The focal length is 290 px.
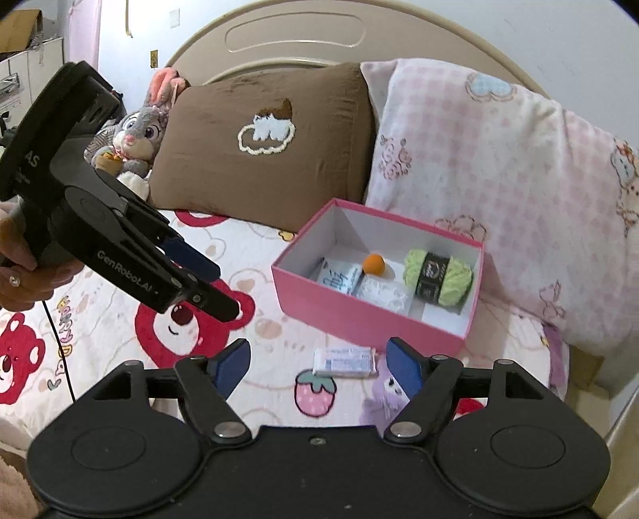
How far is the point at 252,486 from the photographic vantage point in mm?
42

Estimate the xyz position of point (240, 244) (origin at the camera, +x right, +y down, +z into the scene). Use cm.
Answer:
(-16.6, -7.0, 62.7)

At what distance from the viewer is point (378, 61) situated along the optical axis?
45.7 cm

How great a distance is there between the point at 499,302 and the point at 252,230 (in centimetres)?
53.8

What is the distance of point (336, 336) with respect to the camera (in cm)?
46.3

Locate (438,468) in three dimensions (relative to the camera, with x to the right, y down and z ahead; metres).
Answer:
(0.023, 0.036, 0.045)

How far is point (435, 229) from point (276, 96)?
409 mm

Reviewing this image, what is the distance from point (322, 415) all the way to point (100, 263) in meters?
0.34

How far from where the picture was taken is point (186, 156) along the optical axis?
664mm

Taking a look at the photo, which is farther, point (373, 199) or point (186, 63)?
point (186, 63)

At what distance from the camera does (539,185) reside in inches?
13.63

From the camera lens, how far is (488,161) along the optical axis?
38.1 centimetres

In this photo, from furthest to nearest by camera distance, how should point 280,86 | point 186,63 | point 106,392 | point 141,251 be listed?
point 186,63 → point 280,86 → point 141,251 → point 106,392

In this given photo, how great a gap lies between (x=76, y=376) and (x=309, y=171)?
0.58 metres

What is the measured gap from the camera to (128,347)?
437 mm

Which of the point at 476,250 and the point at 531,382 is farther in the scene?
the point at 476,250

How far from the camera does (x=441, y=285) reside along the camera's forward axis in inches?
17.75

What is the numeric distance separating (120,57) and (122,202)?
1.61 meters

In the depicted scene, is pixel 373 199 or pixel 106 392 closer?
pixel 106 392

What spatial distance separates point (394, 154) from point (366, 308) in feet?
0.88

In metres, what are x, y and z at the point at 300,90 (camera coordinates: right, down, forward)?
(-0.033, -0.364, 0.495)

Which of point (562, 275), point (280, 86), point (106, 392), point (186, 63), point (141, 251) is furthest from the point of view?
point (186, 63)

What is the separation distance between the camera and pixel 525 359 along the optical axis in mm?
387
